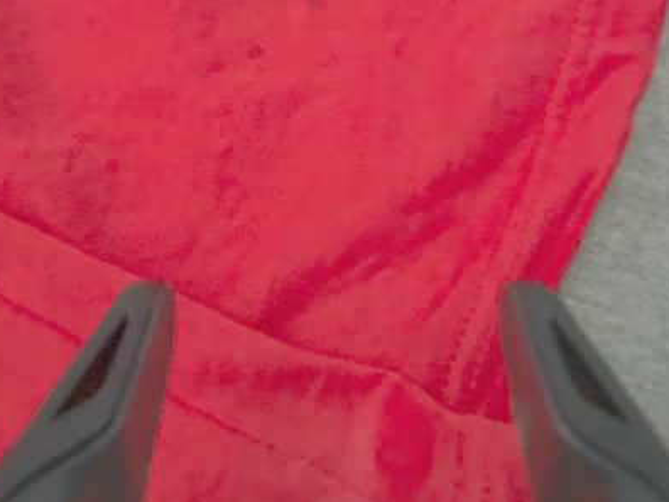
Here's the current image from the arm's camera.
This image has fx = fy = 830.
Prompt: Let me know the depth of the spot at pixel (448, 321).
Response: Approximately 15.7 centimetres.

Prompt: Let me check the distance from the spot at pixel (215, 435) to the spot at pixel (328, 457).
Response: Just about 2.1 centimetres.

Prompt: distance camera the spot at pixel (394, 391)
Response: I'd say 15.1 centimetres.

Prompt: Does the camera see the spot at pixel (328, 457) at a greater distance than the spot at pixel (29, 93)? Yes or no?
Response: no

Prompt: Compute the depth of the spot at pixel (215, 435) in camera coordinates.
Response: Roughly 15.0 centimetres from the viewpoint.

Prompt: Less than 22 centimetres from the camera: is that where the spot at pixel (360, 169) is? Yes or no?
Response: yes

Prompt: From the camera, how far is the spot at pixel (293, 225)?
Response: The depth is 16.4 centimetres.

